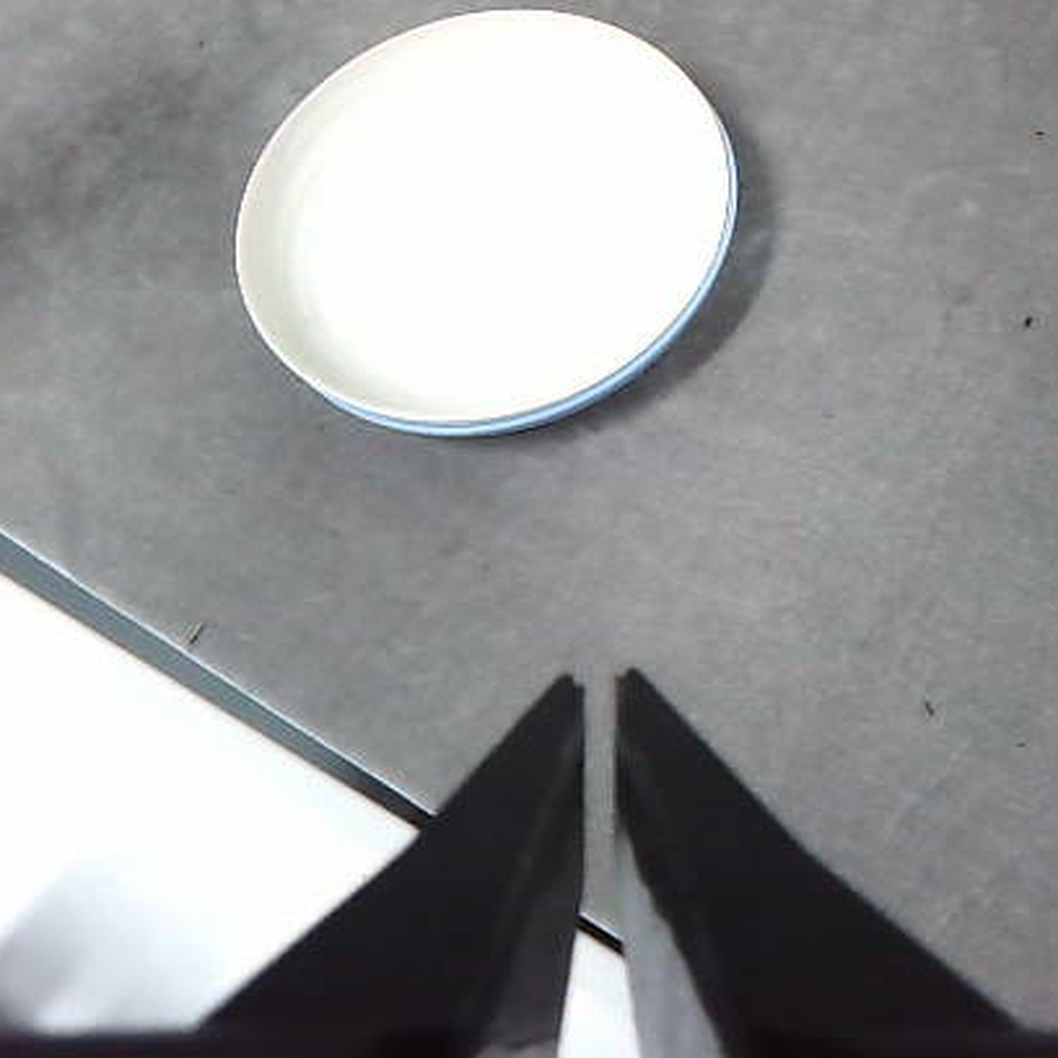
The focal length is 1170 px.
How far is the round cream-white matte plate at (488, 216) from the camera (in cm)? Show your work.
Actual span ~ 19.5 cm
Opposite edges: (320, 387), (657, 50)
Span in the image = sqrt((657 - 320)**2 + (387 - 50)**2) = 477 px
Depth = focal length * actual span / span in the image = 1170 * 19.5 / 477 = 47.8 cm
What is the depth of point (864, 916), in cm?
7.8
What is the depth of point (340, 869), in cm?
39.1
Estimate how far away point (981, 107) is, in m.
0.473
